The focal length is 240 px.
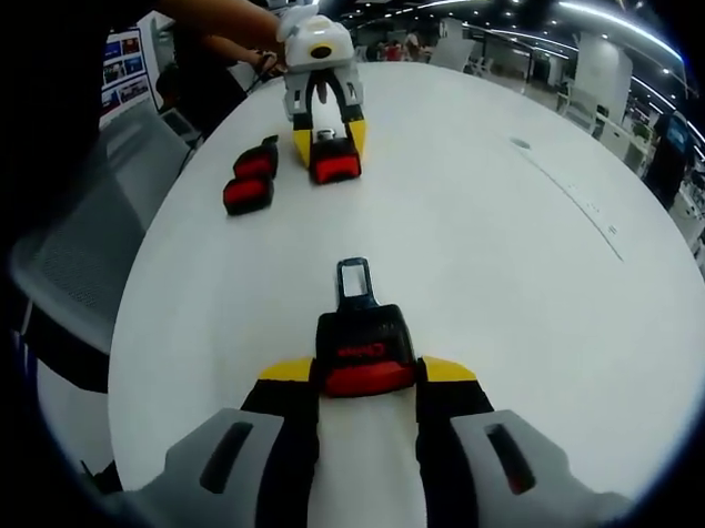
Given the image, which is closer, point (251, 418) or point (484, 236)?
point (251, 418)

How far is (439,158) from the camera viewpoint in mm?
258

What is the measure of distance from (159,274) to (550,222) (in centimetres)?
41.7

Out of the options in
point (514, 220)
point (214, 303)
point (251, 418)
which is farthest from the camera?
point (514, 220)

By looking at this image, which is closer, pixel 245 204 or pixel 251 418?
pixel 251 418

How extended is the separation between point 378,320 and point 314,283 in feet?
0.198

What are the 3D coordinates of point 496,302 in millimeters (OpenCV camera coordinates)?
(100, 27, 140)

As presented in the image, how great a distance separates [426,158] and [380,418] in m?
0.275

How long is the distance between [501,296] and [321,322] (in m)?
0.124

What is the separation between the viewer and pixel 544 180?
0.740 feet

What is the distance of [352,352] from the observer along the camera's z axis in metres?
0.109

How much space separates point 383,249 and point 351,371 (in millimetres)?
100

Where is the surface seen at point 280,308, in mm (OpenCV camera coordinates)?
(-50, 31, 155)

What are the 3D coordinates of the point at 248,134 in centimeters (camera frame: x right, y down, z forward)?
(-21.7, -26.4, 39.5)

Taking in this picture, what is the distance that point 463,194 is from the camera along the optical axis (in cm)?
21.0

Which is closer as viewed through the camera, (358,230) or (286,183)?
(358,230)

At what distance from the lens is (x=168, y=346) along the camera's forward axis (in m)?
0.139

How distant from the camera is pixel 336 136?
1.046ft

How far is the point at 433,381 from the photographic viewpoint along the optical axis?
8.1 centimetres

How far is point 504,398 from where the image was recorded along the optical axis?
0.101 m

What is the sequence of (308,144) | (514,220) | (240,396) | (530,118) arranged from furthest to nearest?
(530,118) > (308,144) > (514,220) > (240,396)

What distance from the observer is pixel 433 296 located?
149 millimetres

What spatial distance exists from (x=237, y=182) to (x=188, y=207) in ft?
0.374
